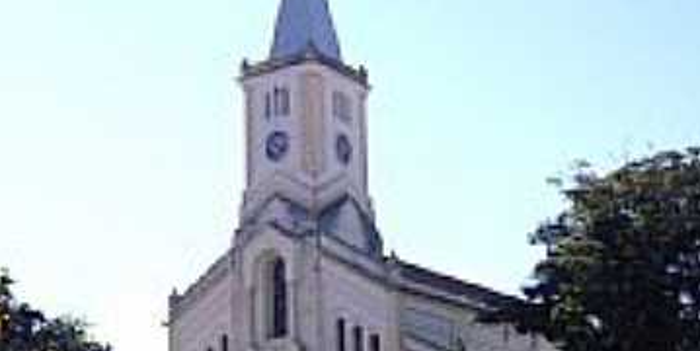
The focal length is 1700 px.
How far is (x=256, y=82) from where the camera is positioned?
67.2 metres

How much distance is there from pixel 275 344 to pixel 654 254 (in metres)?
17.9

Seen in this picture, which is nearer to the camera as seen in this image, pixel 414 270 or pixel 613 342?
pixel 613 342

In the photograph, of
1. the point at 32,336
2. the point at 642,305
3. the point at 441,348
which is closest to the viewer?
the point at 32,336

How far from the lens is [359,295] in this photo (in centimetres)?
5874

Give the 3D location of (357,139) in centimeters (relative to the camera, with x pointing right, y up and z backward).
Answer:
(31, 144, -6793)

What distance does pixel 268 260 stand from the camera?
61.2m

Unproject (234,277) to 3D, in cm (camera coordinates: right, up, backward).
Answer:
(-416, -370, -6129)

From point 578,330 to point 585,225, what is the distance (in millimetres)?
3023

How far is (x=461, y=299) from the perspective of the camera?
209 feet

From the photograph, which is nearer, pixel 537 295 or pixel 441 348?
pixel 537 295

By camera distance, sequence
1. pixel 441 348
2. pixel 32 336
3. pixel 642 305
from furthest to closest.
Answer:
pixel 441 348
pixel 642 305
pixel 32 336

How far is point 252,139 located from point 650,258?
79.1ft

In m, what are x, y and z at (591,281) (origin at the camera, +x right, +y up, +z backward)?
(6.58, -2.89, -46.25)

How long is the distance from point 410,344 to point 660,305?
13.9 metres

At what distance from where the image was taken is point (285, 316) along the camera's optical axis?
6023 cm

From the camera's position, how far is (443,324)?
62.2 metres

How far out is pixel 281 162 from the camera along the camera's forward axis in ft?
215

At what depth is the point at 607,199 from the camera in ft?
156

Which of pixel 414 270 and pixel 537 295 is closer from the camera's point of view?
pixel 537 295

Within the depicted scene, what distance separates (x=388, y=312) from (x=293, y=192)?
8.95 metres

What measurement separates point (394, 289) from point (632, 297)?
1372 cm

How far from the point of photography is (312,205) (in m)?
64.7
